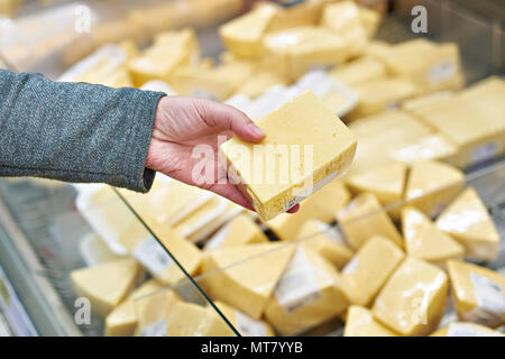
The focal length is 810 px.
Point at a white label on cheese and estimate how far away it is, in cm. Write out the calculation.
Pixel: (297, 284)
Edge pixels: (291, 311), (304, 252)
Apparent size = sqrt((304 - 291)^2 + (311 - 252)^2) = 60 px
Real size ≈ 7.4 cm
Distance = focal length * real size / apparent size = 810 * 7.4 / 60 = 99.9 cm
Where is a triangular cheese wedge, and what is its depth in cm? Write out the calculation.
Pixel: (245, 275)
Edge pixels: (204, 288), (292, 255)
Apparent size = sqrt((292 - 204)^2 + (288 - 255)^2) = 94 px
Real size ≈ 11.6 cm
Distance = focal length * real size / apparent size = 810 * 11.6 / 94 = 100.0 cm
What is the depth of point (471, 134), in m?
1.221
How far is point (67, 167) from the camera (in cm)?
89.7
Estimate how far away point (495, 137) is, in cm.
123.4
